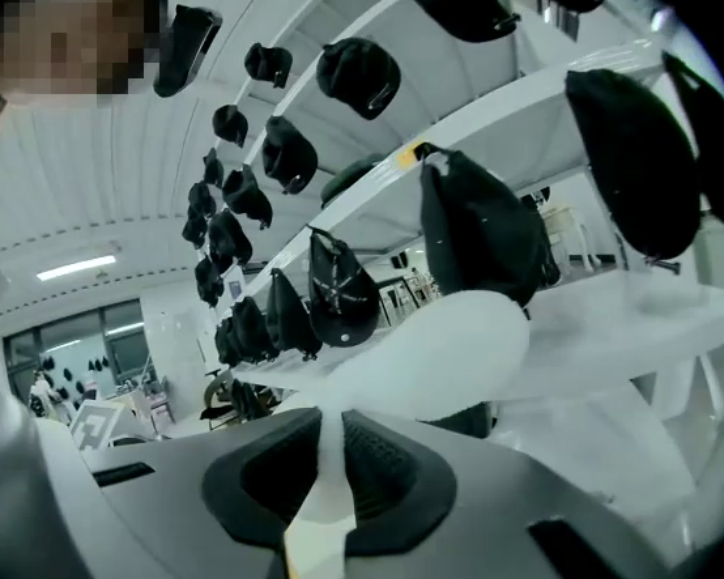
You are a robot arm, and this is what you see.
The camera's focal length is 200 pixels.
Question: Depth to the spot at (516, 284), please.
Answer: ~19.3 centimeters.

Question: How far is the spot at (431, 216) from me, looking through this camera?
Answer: ~23.7 centimeters.

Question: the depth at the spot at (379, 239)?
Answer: ~74.2 centimeters.

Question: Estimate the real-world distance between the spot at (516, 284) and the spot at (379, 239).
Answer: ~58.6 centimeters.

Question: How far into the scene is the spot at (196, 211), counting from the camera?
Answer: ~83.8 centimeters.

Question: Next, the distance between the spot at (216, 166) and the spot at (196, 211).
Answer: ~32.7 centimeters.

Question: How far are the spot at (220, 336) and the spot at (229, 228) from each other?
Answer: ~63.1 centimeters.

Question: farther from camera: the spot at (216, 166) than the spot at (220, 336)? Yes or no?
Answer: No.

